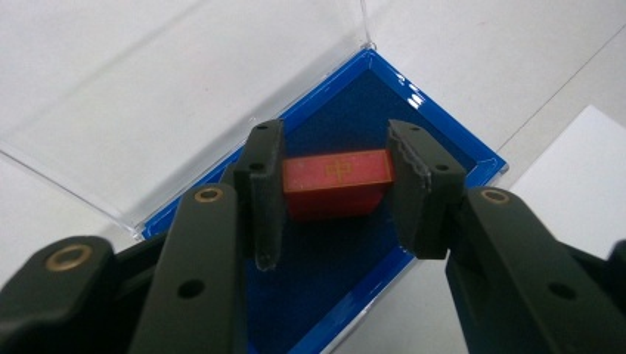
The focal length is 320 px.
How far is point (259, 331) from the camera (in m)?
0.12
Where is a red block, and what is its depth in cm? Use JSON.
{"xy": [337, 183], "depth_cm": 8.8}
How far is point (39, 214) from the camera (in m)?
0.15
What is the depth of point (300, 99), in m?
0.14
